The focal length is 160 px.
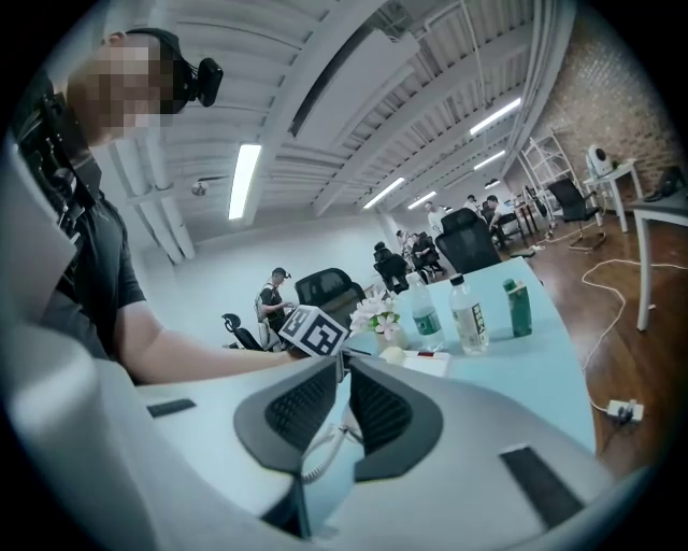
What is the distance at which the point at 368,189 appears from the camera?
414.0cm

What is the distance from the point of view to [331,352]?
22.9 cm

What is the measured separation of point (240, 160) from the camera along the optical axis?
1.179m

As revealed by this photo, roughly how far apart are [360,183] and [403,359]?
4.158 metres

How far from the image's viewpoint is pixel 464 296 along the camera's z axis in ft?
0.953

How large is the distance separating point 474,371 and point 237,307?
3057 millimetres

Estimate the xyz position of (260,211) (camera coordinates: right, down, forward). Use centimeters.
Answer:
(-175.3, -129.8, 306.9)

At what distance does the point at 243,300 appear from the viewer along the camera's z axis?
8.318 feet

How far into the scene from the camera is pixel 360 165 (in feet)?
8.652

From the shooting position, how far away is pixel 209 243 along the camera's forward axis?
2.403 metres

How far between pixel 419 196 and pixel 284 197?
4153 millimetres

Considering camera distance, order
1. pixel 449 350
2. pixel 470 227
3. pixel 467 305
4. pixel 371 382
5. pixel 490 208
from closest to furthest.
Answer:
pixel 371 382 < pixel 467 305 < pixel 449 350 < pixel 470 227 < pixel 490 208

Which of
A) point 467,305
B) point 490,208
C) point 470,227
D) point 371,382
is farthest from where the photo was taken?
point 490,208

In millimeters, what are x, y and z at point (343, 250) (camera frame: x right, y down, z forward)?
(-24, -570, 3952)

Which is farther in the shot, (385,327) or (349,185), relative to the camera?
(349,185)

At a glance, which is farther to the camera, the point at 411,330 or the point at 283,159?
the point at 283,159

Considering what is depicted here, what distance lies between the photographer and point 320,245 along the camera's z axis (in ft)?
11.972

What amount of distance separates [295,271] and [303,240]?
747 millimetres

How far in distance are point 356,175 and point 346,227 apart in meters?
1.526

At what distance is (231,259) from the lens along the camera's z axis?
2.579 meters

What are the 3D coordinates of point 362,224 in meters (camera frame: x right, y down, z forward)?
(0.535, -1.429, 4.604)

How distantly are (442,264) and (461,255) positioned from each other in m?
2.644

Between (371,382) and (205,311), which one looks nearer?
(371,382)
